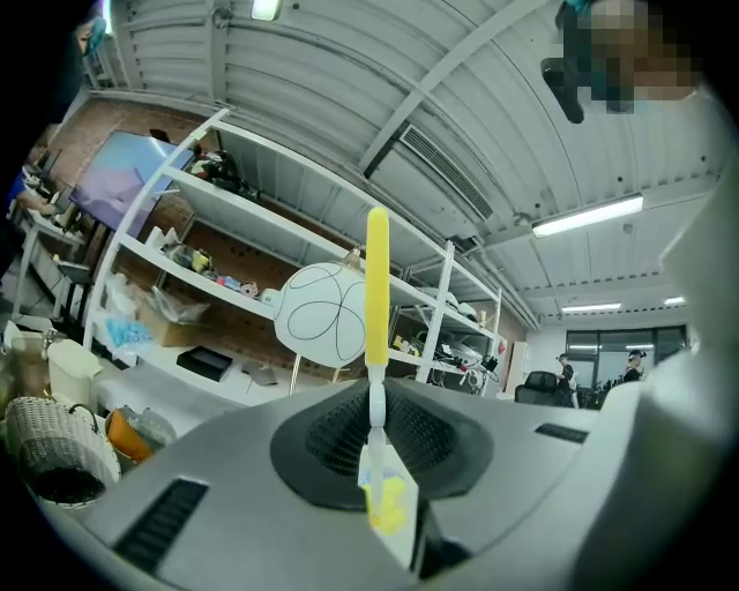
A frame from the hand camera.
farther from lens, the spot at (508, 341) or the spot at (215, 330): the spot at (508, 341)
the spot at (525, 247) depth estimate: 2.15 m
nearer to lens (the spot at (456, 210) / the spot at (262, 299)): the spot at (262, 299)
